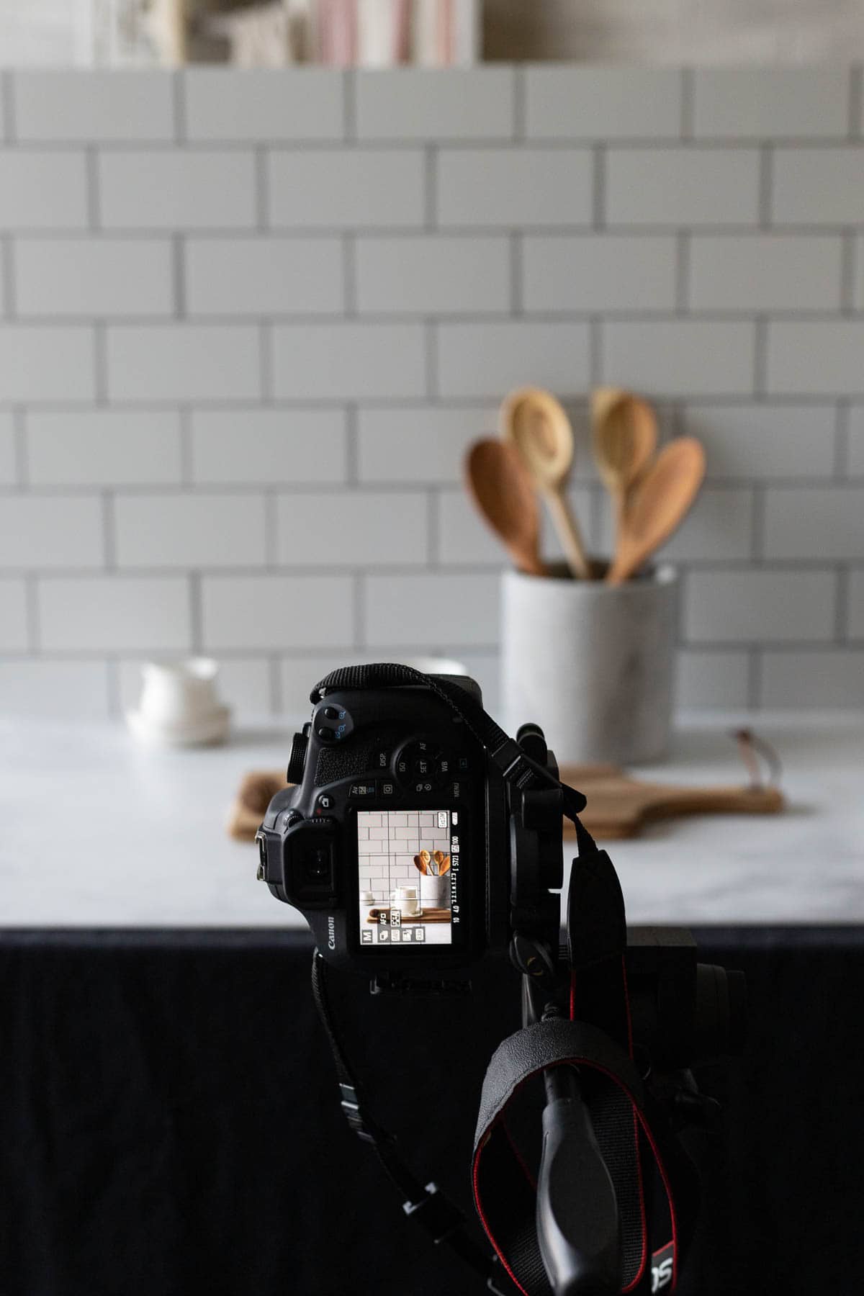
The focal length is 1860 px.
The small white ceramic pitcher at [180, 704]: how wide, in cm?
7.6 centimeters.
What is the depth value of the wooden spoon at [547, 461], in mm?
1530 millimeters.
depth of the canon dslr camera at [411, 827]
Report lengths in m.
0.899 meters.
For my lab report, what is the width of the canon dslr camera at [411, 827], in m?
0.143 meters.
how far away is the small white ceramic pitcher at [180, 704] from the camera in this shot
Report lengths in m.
1.501 meters.
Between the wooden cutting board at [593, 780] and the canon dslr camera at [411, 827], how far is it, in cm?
48.9 centimeters.
